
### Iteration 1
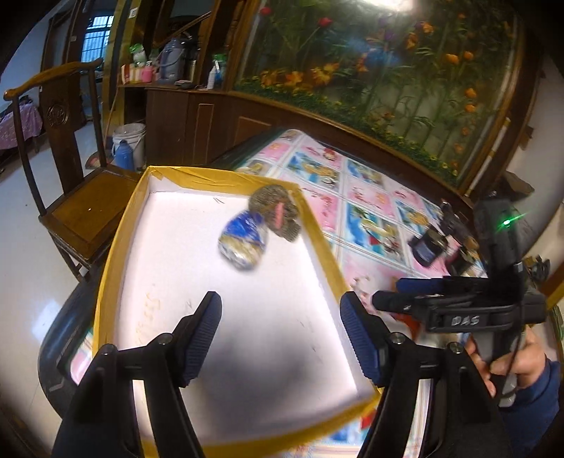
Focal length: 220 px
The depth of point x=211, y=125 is 1.34 meters.

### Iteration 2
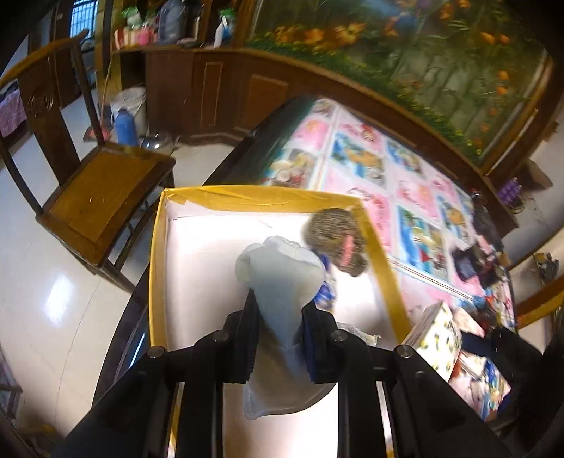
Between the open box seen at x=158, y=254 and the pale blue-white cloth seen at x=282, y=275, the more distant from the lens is the open box.
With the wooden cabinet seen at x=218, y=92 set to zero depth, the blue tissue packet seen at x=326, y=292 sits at -0.94 meters.
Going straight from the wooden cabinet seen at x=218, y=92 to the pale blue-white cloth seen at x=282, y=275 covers 1.46 meters.
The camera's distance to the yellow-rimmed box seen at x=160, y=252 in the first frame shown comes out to 0.22 meters.

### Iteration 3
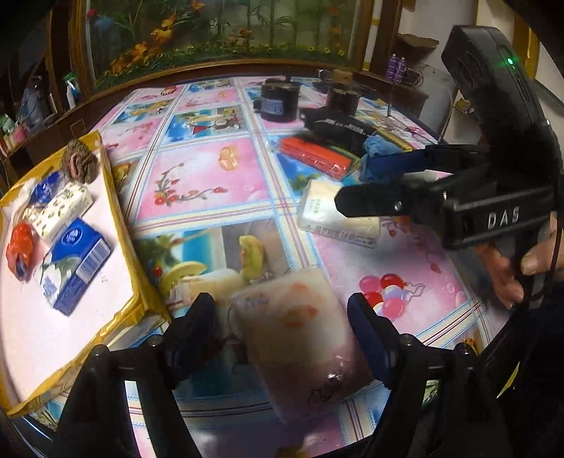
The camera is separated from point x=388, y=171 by 0.18 meters.

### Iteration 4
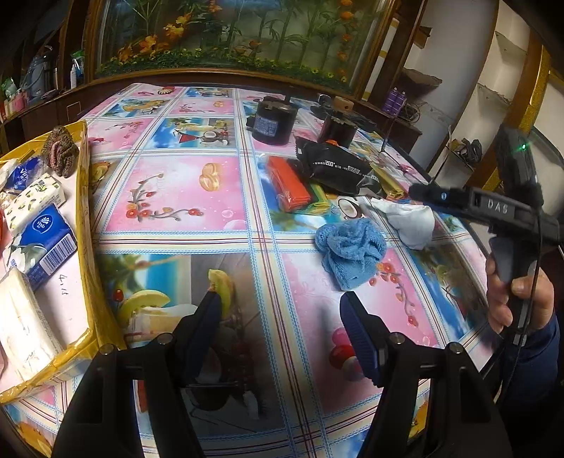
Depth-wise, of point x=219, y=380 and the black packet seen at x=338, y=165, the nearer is point x=219, y=380.

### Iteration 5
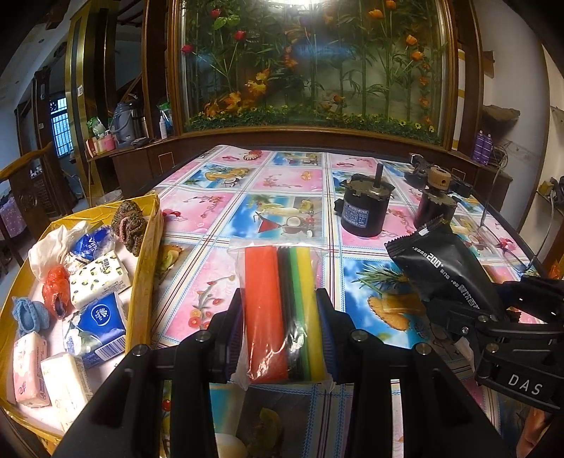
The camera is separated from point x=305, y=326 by 0.10 meters.

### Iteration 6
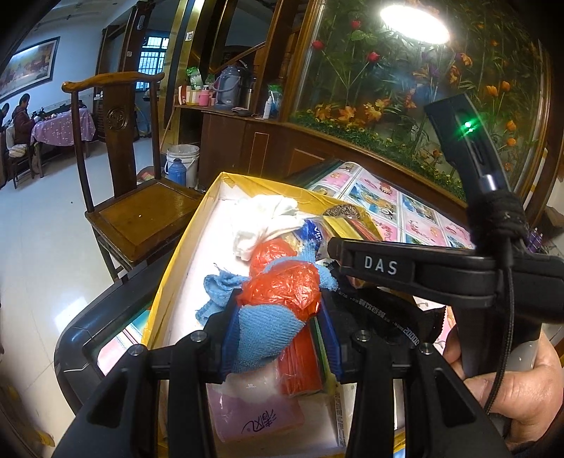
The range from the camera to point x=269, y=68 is 1.24 meters.
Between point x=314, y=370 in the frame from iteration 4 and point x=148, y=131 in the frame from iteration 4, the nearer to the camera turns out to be point x=314, y=370 in the frame from iteration 4.
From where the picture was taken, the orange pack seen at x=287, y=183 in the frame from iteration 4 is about 0.21 meters away.
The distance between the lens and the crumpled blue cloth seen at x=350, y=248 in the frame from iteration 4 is 0.16 meters.
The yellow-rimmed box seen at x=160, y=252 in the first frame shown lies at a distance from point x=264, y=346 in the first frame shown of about 0.15 meters.
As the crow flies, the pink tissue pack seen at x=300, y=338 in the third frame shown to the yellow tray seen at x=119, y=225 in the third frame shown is 0.13 meters.
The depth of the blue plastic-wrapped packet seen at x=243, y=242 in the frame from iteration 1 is 0.23 meters.
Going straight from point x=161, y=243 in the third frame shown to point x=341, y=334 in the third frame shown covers 0.15 meters.
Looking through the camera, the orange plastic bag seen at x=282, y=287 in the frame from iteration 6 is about 0.11 meters away.
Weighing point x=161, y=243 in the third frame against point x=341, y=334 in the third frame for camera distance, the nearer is point x=341, y=334 in the third frame.
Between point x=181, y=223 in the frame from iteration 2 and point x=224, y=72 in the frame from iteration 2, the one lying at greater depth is point x=224, y=72 in the frame from iteration 2.
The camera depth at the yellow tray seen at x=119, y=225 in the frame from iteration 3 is 0.11 meters.
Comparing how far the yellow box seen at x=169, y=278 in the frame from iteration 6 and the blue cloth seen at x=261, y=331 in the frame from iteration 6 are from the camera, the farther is the yellow box.
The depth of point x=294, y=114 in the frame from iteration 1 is 1.21 meters.
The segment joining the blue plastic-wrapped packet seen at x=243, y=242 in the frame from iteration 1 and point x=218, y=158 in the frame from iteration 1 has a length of 0.28 meters.
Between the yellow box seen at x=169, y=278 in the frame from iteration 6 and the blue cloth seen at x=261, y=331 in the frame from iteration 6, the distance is 0.09 meters.
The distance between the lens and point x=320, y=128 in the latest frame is 1.32 meters.
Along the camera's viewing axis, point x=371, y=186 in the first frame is 0.56 meters out.
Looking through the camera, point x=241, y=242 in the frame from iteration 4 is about 0.17 meters away.
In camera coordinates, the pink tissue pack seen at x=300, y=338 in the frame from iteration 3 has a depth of 0.10 meters.
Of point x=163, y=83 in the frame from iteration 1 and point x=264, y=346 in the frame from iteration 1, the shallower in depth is point x=264, y=346 in the frame from iteration 1.
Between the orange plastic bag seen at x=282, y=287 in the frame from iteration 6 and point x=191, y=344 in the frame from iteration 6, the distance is 0.05 meters.
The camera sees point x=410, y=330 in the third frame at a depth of 0.13 meters.
